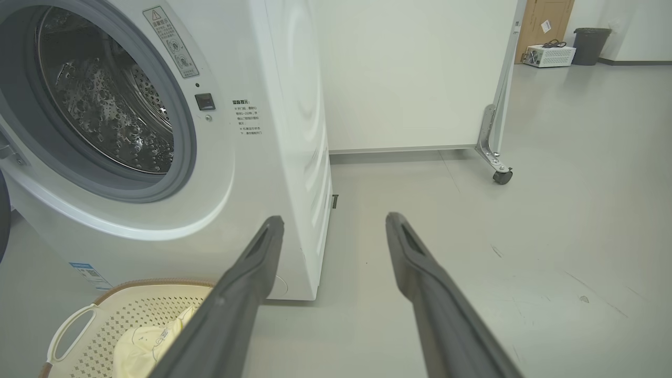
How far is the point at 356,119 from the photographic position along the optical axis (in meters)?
0.98

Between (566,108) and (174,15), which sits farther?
(566,108)

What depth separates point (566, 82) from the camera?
1.82 metres

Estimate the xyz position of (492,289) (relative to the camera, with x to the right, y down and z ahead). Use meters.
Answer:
(0.360, 0.231, 0.586)

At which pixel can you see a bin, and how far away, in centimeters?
(590,44), 220.4 centimeters

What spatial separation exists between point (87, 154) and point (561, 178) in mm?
1330

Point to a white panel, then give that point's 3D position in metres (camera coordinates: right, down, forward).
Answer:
[414, 73], at (0.272, -0.389, 0.880)

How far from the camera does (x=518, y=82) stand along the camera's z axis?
6.250 ft

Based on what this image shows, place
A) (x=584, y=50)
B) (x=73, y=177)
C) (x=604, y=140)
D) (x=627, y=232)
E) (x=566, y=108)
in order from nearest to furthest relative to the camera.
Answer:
1. (x=73, y=177)
2. (x=627, y=232)
3. (x=604, y=140)
4. (x=566, y=108)
5. (x=584, y=50)

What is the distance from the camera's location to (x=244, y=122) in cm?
33.4

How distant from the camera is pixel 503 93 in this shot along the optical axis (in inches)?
36.01

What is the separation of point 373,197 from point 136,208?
2.167 ft

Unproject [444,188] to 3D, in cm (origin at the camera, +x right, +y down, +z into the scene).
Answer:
(38.7, 0.3, 91.6)

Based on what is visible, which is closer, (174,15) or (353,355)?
(174,15)

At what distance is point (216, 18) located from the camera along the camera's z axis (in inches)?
10.64

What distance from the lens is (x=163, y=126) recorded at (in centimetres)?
66.6

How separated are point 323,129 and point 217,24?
0.43 m

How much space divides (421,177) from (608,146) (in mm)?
834

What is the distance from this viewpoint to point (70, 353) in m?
0.42
